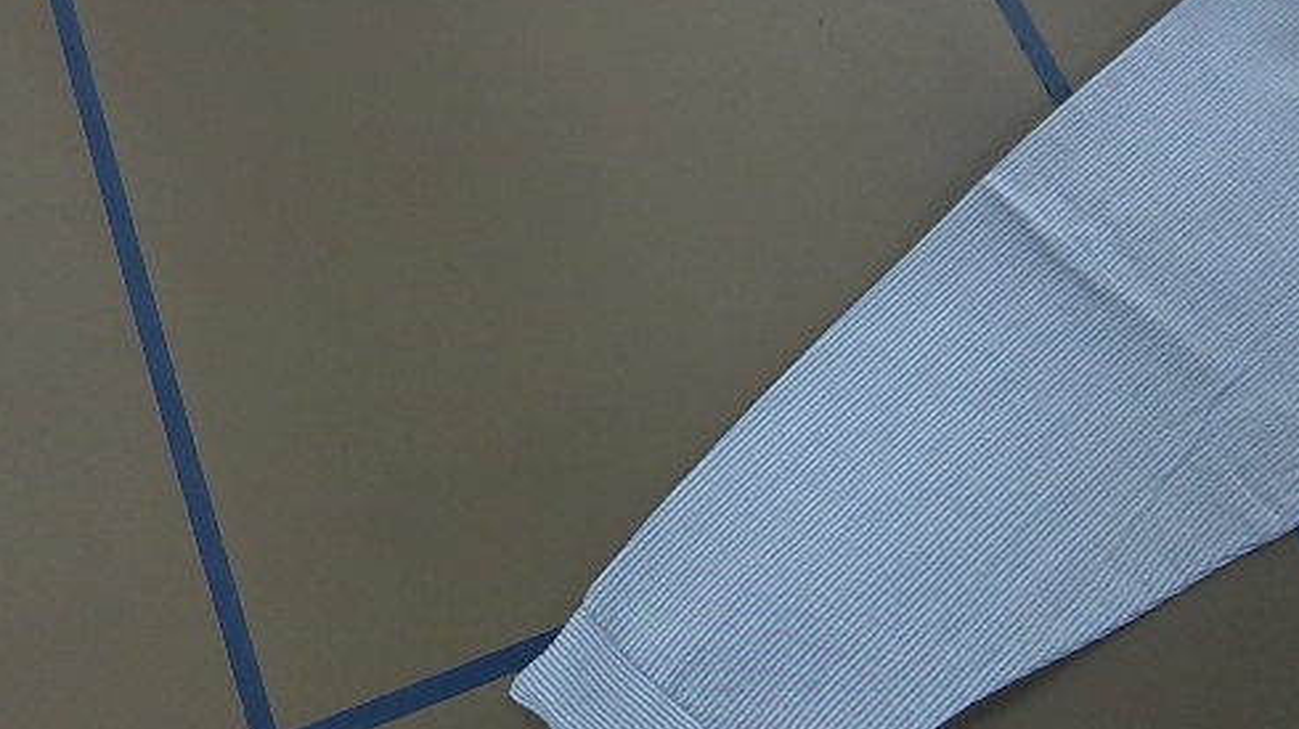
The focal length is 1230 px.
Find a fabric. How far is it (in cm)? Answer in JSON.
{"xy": [1138, 359], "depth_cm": 49.6}
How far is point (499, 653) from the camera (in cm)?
47.5
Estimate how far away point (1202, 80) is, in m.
0.531
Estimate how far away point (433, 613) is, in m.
0.481
